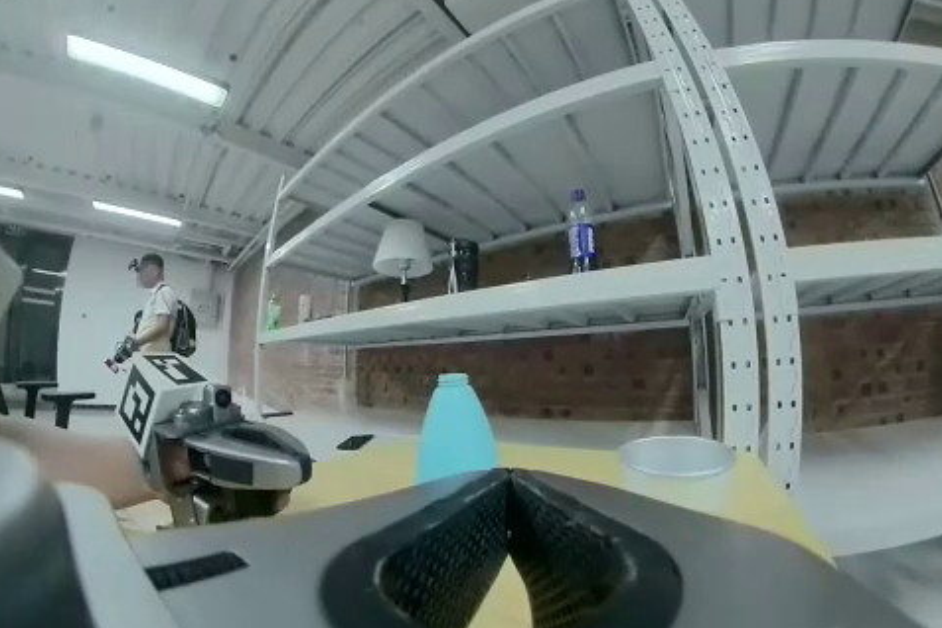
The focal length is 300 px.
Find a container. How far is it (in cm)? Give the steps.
Position in the image: (457, 427)
Endpoints: (421, 430), (487, 416)
Span in pixels = sqrt((487 - 421)^2 + (430 - 416)^2) = 67 px
Physical span ≈ 5.6 cm
Depth = focal length * physical span / span in pixels = 300 * 5.6 / 67 = 25.1 cm
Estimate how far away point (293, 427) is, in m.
1.044
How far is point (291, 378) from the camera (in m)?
2.409
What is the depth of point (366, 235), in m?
1.159
